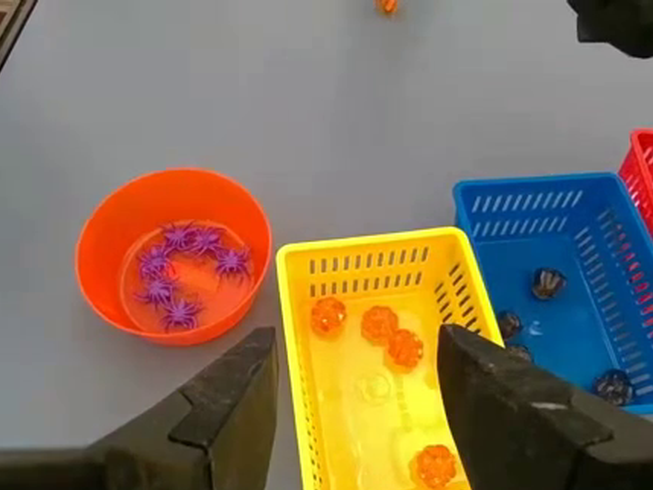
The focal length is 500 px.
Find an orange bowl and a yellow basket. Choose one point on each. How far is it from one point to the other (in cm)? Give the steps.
Orange bowl: at (171, 197), depth ≈ 33.9 cm
Yellow basket: at (370, 419), depth ≈ 29.3 cm
Gap in the image plane ≈ 19.1 cm
Depth gap = 33.9 - 29.3 = 4.6 cm
Total distance = √(gap in the image plane² + depth gap²) = √(19.1² + 4.6²) = 19.6 cm
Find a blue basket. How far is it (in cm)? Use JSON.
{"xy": [560, 222], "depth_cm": 34.7}
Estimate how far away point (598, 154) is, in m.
0.40
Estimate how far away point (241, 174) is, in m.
0.38
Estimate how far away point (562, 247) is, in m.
0.35
